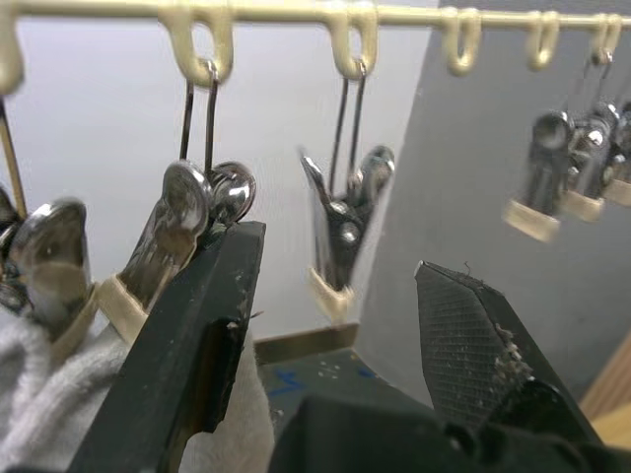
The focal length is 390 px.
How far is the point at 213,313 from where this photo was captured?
0.066 meters

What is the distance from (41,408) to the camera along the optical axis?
9.3 centimetres

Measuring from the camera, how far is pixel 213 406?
0.066 meters

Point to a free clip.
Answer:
(340,231)

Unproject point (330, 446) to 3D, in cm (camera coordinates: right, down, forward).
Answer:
(0.2, 2.3, 4.2)

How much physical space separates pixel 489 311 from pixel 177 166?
93mm

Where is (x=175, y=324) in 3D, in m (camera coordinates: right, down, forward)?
(-0.023, 0.015, 0.064)

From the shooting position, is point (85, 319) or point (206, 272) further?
point (85, 319)

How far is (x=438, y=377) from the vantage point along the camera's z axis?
0.082m

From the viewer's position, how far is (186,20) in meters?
0.118

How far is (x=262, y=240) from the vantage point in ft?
0.298

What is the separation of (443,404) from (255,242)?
51mm

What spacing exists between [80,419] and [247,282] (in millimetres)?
63

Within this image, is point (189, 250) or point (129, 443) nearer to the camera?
point (129, 443)

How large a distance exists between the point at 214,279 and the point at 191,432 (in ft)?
0.085

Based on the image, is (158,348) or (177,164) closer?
(158,348)

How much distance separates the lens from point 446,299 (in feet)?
0.296

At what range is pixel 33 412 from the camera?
0.093 metres
